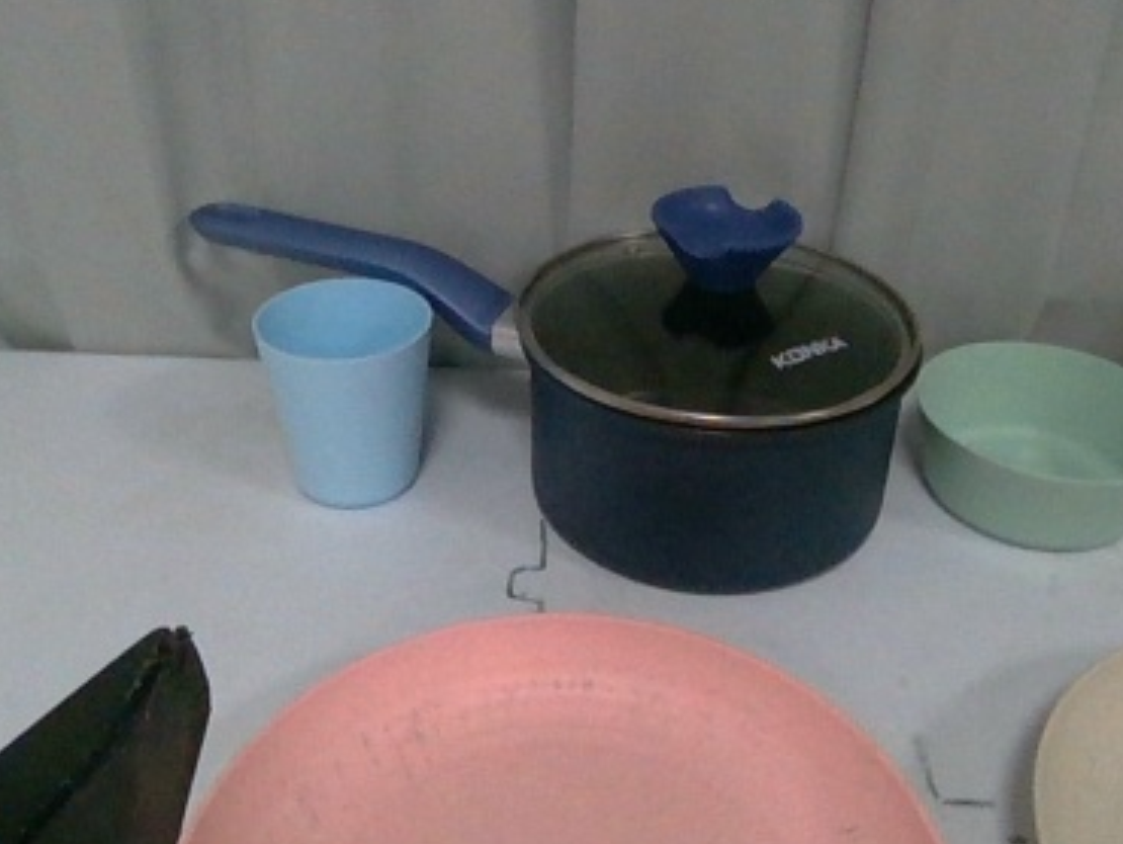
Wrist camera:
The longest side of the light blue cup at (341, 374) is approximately 10.4 centimeters.
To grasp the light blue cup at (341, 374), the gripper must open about 6.3 centimeters.
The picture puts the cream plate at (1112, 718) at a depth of 42.5 centimeters.
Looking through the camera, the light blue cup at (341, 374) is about 50.1 centimeters away.
